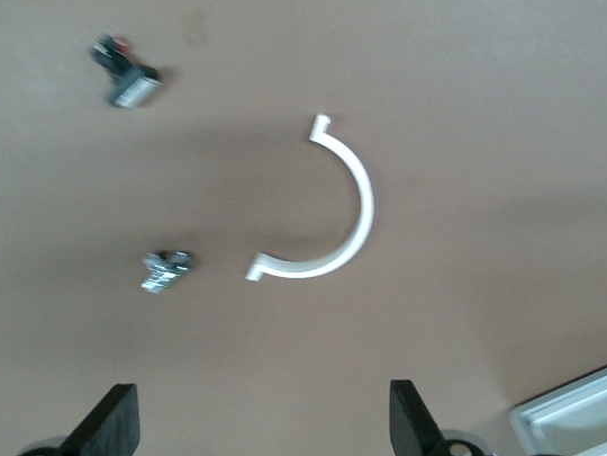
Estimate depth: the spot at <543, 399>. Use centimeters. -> 51.6
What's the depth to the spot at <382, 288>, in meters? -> 0.495
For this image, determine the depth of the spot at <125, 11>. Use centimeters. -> 41.5
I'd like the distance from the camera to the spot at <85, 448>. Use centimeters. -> 11.3
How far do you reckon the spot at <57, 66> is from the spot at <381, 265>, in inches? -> 15.7
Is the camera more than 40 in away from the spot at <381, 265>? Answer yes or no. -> no
